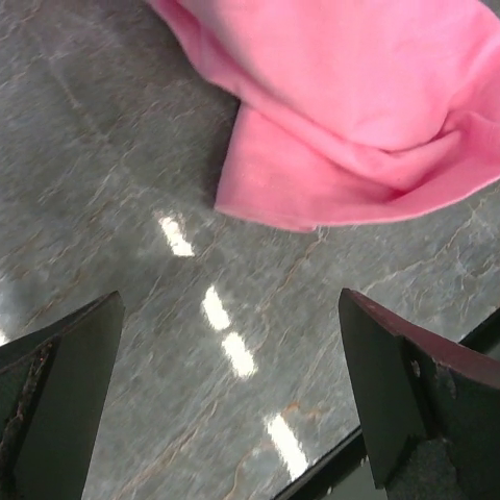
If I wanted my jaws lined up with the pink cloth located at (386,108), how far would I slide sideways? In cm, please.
8.0 to the right

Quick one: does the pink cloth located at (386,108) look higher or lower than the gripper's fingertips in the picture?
higher

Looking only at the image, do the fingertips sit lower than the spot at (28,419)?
no

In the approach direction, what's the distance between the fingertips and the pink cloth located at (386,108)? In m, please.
0.106

